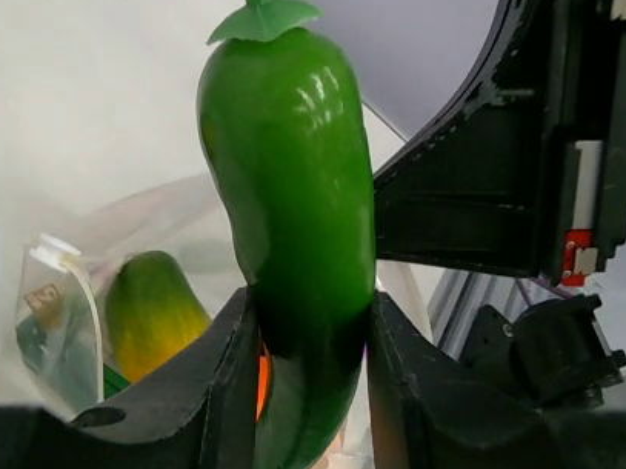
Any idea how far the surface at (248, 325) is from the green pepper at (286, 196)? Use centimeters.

Approximately 2.9 cm.

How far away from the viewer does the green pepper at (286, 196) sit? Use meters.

The camera is 0.107 m from the green pepper at (286, 196).

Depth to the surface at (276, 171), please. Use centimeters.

Approximately 10.5 cm.

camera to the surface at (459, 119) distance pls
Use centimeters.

Somewhere near 20.1 cm.

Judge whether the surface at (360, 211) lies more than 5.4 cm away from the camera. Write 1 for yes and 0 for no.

1

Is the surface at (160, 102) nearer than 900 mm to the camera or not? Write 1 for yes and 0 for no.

1

